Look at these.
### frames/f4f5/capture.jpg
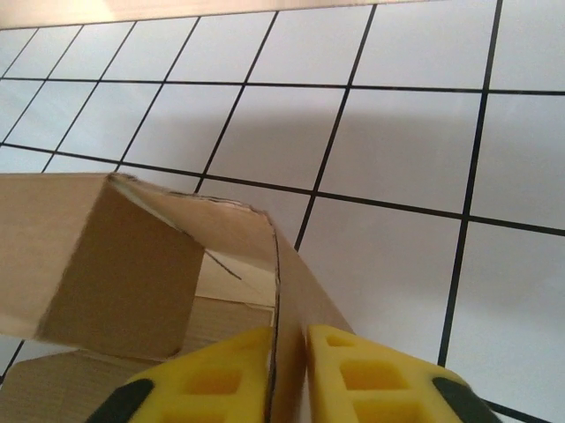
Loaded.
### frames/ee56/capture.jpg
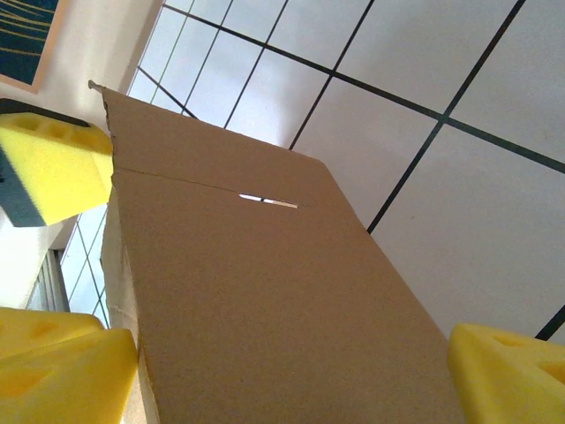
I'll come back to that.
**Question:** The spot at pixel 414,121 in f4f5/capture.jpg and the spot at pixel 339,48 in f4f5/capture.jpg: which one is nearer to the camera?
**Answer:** The spot at pixel 414,121 in f4f5/capture.jpg.

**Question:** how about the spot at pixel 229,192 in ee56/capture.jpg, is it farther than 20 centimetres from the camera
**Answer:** No.

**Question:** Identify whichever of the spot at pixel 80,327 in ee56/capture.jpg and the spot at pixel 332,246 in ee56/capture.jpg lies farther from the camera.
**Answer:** The spot at pixel 332,246 in ee56/capture.jpg.

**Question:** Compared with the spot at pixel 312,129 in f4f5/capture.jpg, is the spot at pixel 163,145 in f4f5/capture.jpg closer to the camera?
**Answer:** No.

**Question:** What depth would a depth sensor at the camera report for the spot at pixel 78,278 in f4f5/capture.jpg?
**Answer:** Roughly 9.8 centimetres.

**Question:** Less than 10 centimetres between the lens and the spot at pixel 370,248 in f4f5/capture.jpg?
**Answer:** No.

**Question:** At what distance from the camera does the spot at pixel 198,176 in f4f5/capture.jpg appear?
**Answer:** Roughly 29.5 centimetres.

